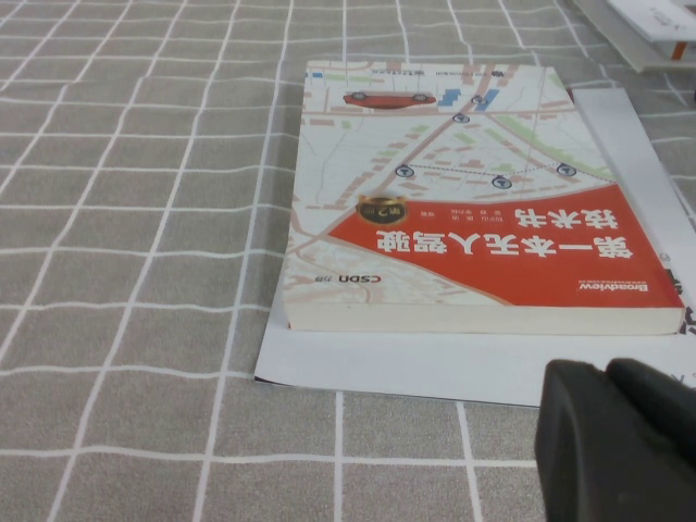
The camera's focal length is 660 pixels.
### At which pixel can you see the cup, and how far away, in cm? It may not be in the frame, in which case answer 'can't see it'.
can't see it

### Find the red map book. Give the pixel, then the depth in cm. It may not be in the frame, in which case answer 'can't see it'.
(468, 207), 33.0 cm

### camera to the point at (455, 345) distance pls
I'd estimate 28.3 cm.

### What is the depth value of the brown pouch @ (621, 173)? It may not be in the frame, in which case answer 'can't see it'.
can't see it

